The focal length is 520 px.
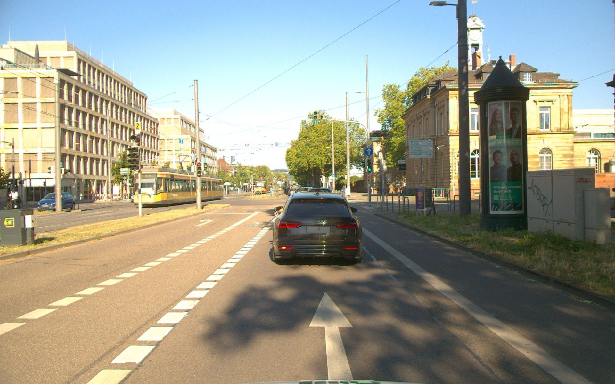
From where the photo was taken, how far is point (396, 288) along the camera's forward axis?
794 centimetres

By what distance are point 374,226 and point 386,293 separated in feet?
39.4

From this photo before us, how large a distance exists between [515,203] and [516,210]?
351mm

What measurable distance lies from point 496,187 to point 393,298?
1028 centimetres

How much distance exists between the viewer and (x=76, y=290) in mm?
7690

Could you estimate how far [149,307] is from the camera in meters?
6.64

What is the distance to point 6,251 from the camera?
1130 centimetres

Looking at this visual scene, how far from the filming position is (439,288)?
7999mm

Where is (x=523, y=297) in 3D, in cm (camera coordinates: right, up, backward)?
(298, -146, -732)

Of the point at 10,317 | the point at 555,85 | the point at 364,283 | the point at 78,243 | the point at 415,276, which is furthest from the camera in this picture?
the point at 555,85

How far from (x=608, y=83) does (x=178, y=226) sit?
1951 cm

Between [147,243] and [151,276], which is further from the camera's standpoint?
[147,243]

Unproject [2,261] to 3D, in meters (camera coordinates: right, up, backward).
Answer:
(-6.30, -1.40, -10.51)

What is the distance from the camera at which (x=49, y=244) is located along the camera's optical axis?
12.8 metres

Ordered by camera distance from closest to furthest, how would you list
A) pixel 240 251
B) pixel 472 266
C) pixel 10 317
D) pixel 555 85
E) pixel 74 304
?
1. pixel 10 317
2. pixel 74 304
3. pixel 472 266
4. pixel 240 251
5. pixel 555 85

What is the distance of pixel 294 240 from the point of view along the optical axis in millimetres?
9786

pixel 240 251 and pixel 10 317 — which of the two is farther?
pixel 240 251

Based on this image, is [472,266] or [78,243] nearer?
[472,266]

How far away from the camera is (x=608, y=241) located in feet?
36.3

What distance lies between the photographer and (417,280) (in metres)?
8.69

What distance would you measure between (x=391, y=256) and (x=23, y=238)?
891cm

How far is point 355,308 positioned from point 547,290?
3.20 metres

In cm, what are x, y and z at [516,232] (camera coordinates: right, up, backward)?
(559, -114, -1417)
